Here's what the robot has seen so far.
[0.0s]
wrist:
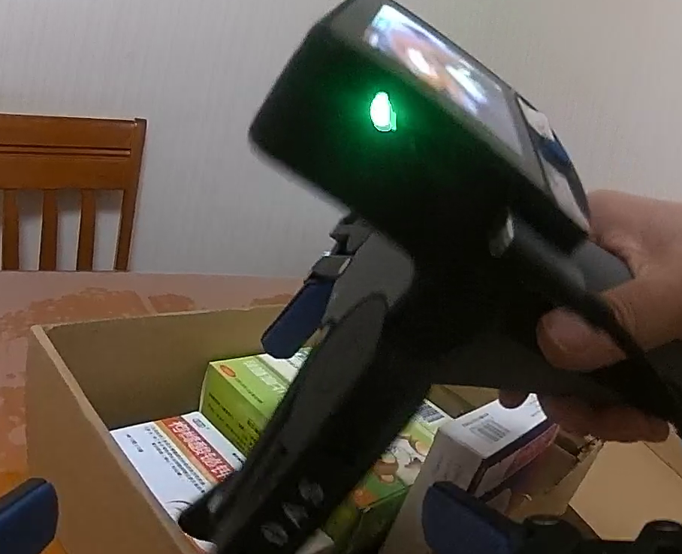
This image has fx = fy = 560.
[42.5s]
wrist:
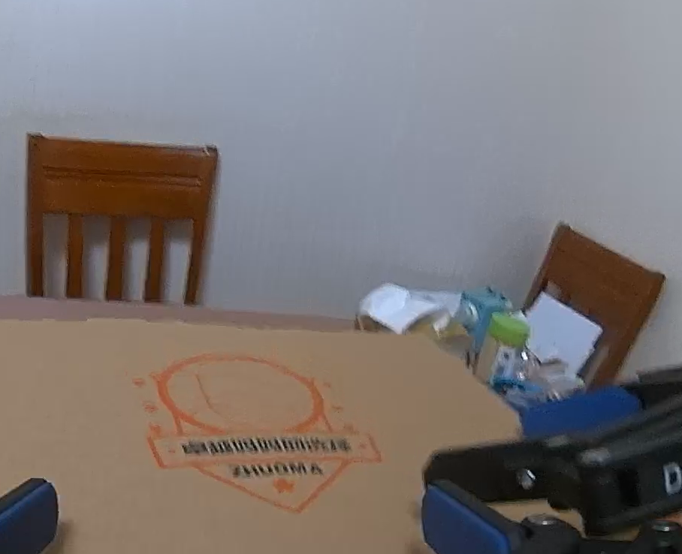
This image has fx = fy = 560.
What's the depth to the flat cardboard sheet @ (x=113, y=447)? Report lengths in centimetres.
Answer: ~18.8 centimeters
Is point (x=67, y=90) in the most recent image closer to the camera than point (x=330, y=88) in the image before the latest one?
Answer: nope
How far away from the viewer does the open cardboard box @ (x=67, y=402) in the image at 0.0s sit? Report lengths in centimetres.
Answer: ~22.7 centimeters
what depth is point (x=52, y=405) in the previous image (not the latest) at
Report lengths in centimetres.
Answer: ~24.1 centimeters
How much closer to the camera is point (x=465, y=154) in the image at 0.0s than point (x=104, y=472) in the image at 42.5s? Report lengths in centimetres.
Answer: 6.2 centimeters
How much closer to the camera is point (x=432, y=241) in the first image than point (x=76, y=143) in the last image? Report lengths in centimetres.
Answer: 83.8 centimeters
